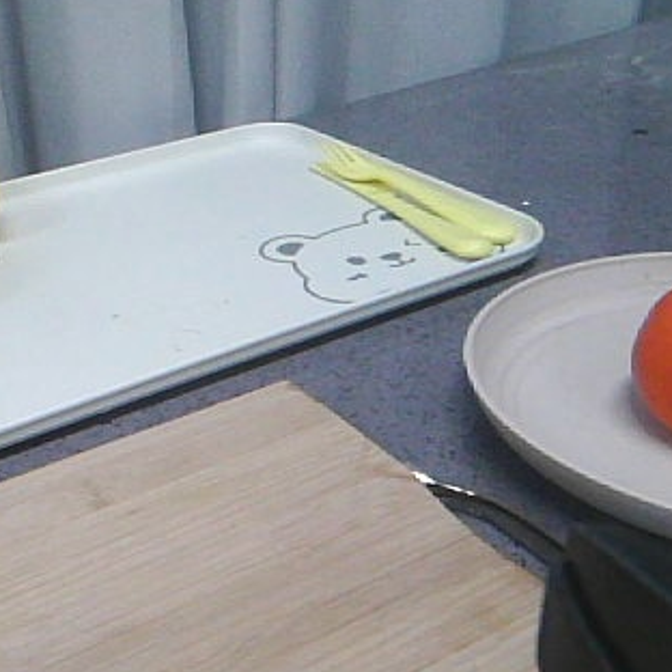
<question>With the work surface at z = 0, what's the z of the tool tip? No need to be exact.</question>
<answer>0.15 m</answer>
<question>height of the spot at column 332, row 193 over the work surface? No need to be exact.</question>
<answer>0.00 m</answer>
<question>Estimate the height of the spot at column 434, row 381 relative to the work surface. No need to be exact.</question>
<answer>0.00 m</answer>
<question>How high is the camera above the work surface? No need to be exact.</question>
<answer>0.24 m</answer>
